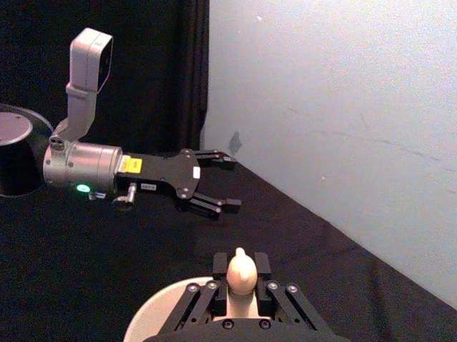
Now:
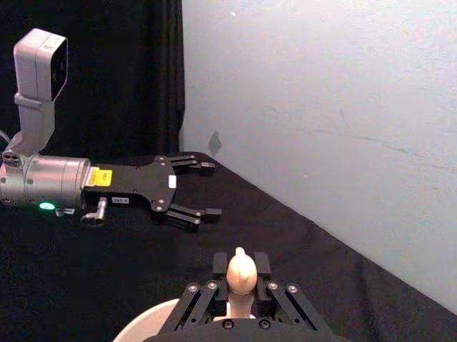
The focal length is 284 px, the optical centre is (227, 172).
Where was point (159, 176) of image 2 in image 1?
[184, 167]
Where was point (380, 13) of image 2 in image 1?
[403, 20]
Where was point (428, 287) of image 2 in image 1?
[441, 290]
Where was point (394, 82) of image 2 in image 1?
[415, 87]
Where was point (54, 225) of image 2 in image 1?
[83, 210]
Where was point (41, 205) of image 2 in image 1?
[78, 187]
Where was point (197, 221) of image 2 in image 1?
[218, 210]
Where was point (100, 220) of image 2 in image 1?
[130, 203]
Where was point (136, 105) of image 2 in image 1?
[161, 103]
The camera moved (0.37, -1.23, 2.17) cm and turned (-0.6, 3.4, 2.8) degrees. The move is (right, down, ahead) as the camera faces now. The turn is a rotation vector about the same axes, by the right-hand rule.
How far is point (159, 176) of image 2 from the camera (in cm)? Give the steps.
Same point in image 1: (184, 167)
Lens distortion: small
With the camera's turn undone = (184, 167) rotated by (0.6, -3.4, -2.8) degrees = (166, 166)
Shift in y = 166 - 176 = -10 px
Pixels from centre = 166 - 172 = -6 px
Depth = (focal length * move down - pixels from centre * move ahead) / shift = (284 * (-1.23) - (-6) * 2.17) / (-10) = (-349.32 - (-13.02)) / (-10) = -336.3 / (-10) = 33.6 cm
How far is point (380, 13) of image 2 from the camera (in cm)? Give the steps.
Same point in image 1: (403, 20)
Lens distortion: small
With the camera's turn undone = (403, 20) rotated by (0.6, -3.4, -2.8) degrees = (374, 13)
Shift in x = 374 - 380 = -6 px, too small to triangulate
Depth ~ 37.5 cm
